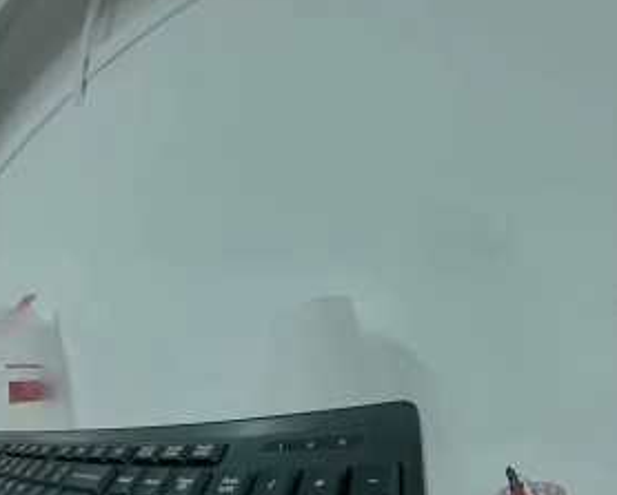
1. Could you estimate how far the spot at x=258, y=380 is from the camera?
approx. 56.5 centimeters
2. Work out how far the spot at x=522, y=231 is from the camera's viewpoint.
approx. 47.0 centimeters
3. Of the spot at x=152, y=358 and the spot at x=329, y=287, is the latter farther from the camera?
no
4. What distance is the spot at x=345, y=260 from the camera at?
approx. 56.5 centimeters
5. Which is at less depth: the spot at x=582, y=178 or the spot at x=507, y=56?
the spot at x=582, y=178
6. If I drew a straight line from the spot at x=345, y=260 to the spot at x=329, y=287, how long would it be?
approx. 5.2 centimeters
